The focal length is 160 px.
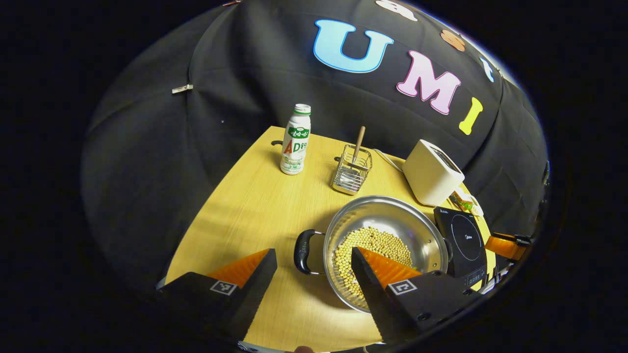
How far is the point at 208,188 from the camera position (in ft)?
2.12

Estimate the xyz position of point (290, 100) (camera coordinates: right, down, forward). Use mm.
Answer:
(-95, -371, 569)

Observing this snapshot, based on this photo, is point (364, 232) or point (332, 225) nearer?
point (332, 225)

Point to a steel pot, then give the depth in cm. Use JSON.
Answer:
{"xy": [387, 213], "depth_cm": 31.1}

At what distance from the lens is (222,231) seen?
0.782 ft

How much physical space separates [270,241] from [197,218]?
0.15 meters

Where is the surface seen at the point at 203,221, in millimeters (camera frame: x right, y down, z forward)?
(-211, 91, 237)

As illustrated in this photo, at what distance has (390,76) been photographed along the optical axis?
461 mm

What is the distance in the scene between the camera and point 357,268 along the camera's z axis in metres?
0.11

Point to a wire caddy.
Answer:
(352, 169)

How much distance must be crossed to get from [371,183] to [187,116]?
30.69 inches

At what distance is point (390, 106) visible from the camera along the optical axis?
21.93 inches

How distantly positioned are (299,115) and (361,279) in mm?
342

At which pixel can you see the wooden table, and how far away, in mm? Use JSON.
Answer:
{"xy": [255, 206], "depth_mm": 305}

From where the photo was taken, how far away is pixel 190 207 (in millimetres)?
563

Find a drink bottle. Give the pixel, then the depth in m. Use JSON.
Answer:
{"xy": [296, 139], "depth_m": 0.348}

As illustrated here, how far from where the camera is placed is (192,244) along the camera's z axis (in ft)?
0.63

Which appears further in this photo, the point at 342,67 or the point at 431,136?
the point at 431,136

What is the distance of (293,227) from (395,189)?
36.0 centimetres

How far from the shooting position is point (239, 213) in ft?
0.92
